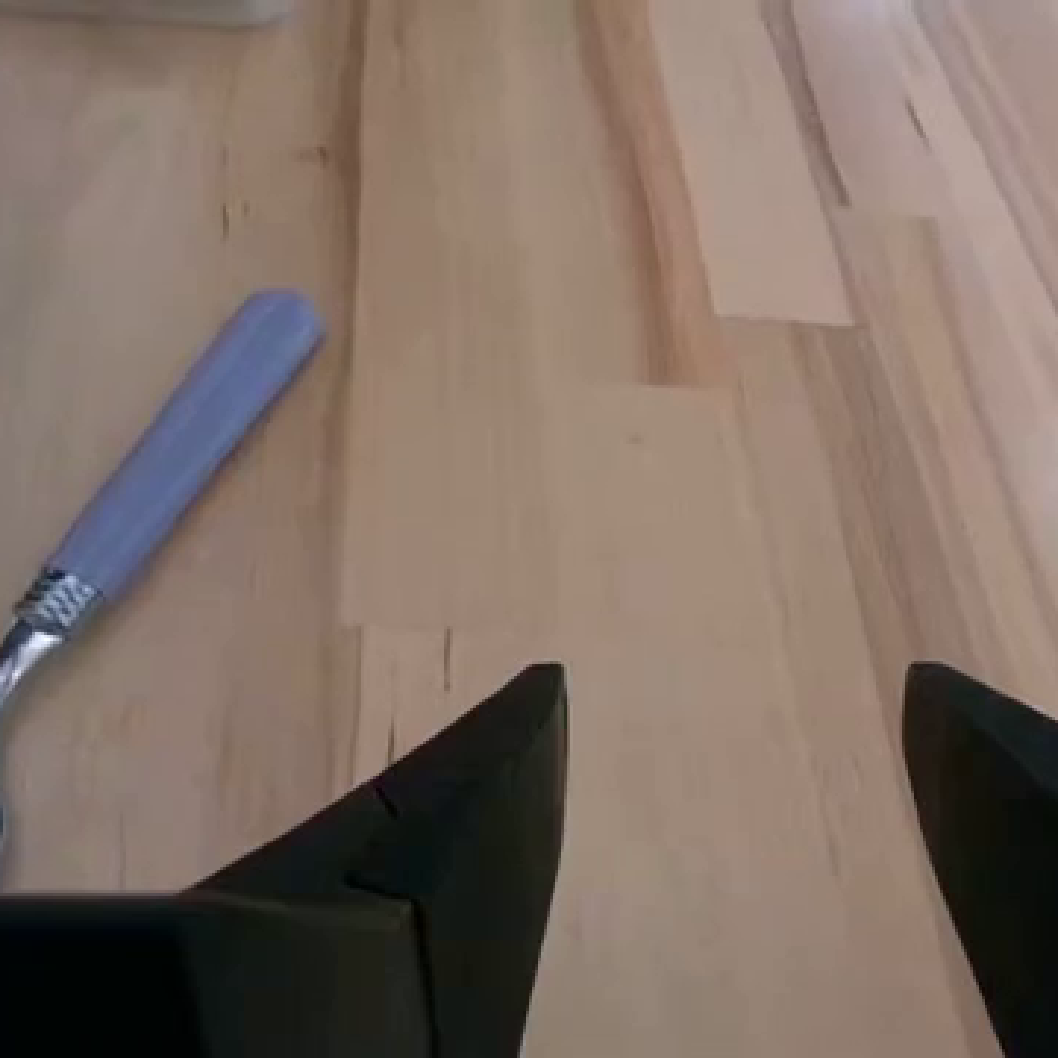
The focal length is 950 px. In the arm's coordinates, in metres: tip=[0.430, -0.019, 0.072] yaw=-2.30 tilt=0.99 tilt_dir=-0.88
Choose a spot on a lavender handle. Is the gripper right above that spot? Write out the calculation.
Lavender handle: pixel (180, 448)
Where the gripper would land: (619, 881)
Gap right in the picture ≈ -0.096 m
Gap up in the picture ≈ 0.077 m
Picture right, in the arm's axes = (cos(yaw), sin(yaw)) = (cos(-2.30), sin(-2.30)) = (-0.666, -0.746)
Picture up, in the arm's axes = (-sin(yaw), cos(yaw)) = (0.746, -0.666)
Move = gap right · picture right + gap up · picture up = -0.096 · (-0.666, -0.746) + 0.077 · (0.746, -0.666) = (0.121, 0.020) m
New position = tip + move = (0.430, -0.019) + (0.121, 0.020) = (0.551, 0.001) m
Distance to move = √(0.121² + 0.020²) = 0.123 m
Lined up (within 0.02 m)? 0.123 ≥ 0.02, so no
